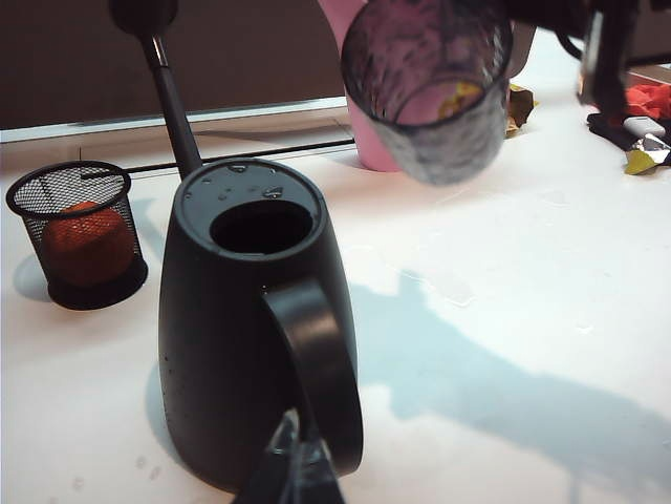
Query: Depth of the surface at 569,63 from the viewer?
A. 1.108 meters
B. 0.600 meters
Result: A.
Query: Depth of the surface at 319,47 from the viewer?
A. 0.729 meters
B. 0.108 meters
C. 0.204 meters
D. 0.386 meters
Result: A.
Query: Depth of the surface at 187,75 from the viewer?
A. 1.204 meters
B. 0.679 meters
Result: B.
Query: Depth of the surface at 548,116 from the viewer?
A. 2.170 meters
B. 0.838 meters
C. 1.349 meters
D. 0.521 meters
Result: B.
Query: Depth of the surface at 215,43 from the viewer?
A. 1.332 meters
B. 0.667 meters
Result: B.
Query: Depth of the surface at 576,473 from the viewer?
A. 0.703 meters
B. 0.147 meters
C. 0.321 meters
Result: C.
